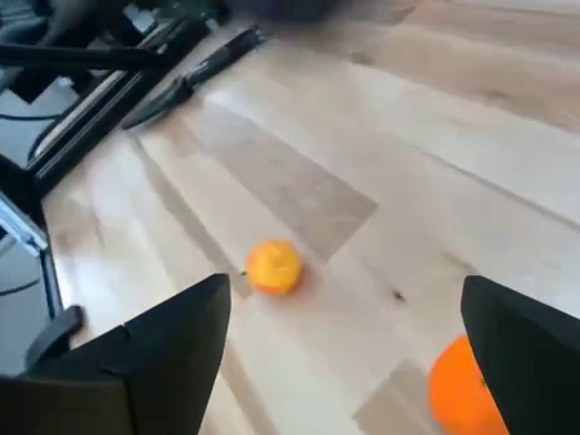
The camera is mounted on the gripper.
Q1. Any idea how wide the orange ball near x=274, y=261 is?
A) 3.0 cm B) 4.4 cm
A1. A) 3.0 cm

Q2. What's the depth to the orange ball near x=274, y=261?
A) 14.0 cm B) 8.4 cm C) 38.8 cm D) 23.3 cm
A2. D) 23.3 cm

